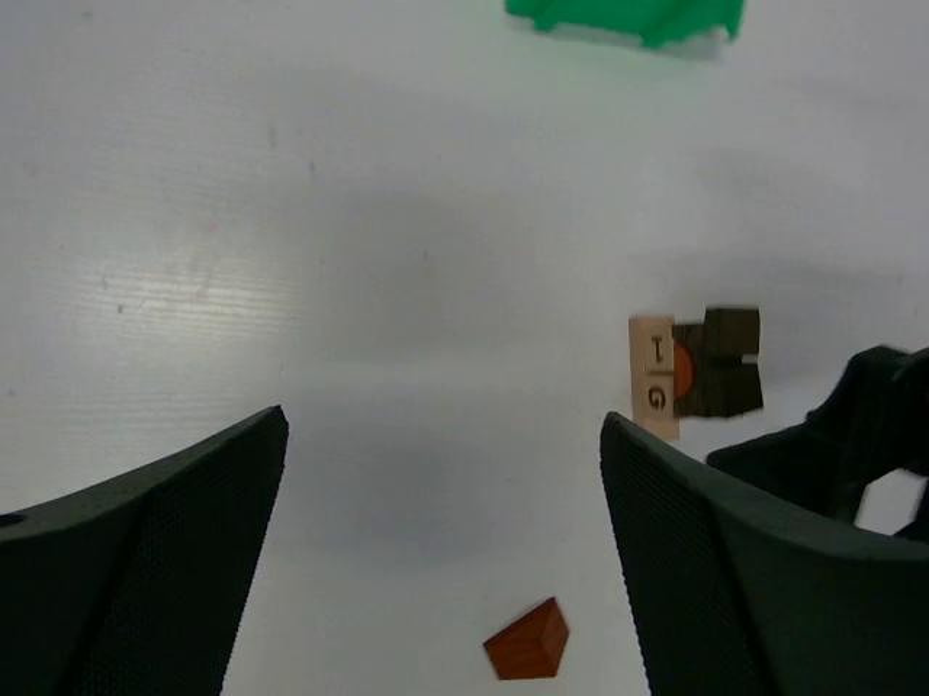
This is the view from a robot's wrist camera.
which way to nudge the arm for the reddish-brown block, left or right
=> right
